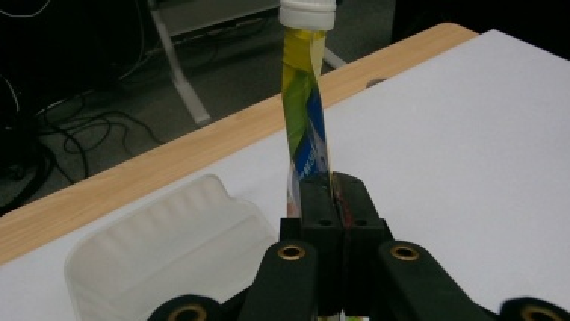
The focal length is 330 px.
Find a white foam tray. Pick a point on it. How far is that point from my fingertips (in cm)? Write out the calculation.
Where the fingertips would meet: pixel (324, 203), depth ≈ 11.4 cm
White foam tray: pixel (157, 250), depth ≈ 28.0 cm
Ahead = object depth - fingertip depth = 28.0 - 11.4 = 16.6 cm
Right of the fingertips ≈ -12.8 cm
Down from the fingertips ≈ 5.1 cm
Total distance = √(ahead² + right² + down²) = √(16.6² + (-12.8)² + 5.1²) = 21.6 cm
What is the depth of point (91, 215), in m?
0.39
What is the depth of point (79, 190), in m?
0.41
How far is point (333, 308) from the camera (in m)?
0.08
